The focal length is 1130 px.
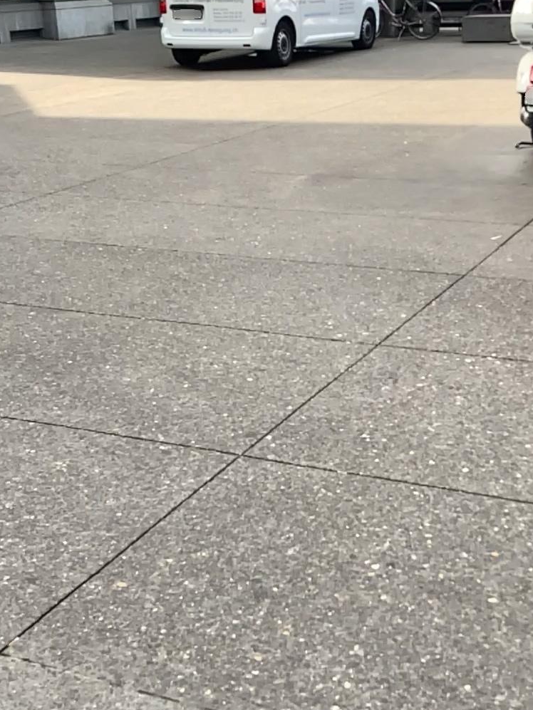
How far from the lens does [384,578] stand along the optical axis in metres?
2.76

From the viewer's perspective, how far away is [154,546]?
2.97 m

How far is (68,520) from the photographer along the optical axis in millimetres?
3133

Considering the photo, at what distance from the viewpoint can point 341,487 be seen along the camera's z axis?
3221 mm

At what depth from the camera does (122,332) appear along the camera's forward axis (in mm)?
4563

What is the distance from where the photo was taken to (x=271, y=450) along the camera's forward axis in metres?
3.48

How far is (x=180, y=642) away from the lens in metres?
2.55
